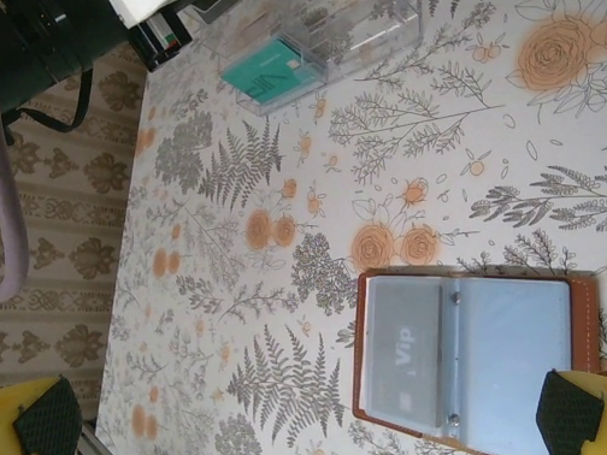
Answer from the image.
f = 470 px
Query: Let me check the distance from the teal-green card @ (x=271, y=68) to the pocketed card @ (x=404, y=368). Roughly is fine.
Result: 27cm
Query: Compute the norm of the vector from the point at (x=51, y=356) to the point at (x=58, y=269). Roughly is fine.
Result: 14cm
Query: Is the pocketed card @ (x=404, y=368) more in the foreground than the teal-green card @ (x=271, y=68)? (Y/N)
Result: Y
